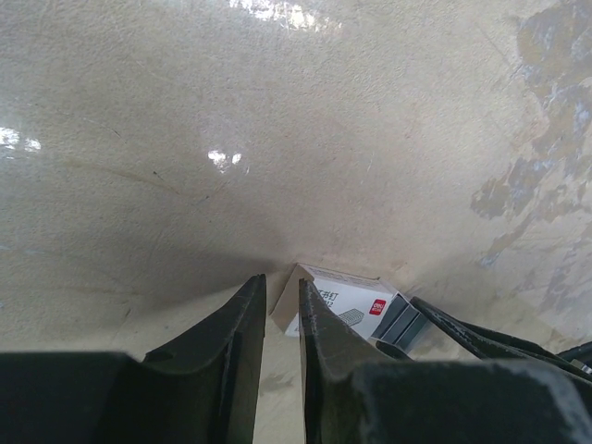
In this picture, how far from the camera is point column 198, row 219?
13.2 centimeters
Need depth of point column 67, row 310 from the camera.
12.4 centimeters
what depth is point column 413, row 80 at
14.7 centimeters
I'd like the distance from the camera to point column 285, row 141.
13.3 centimeters
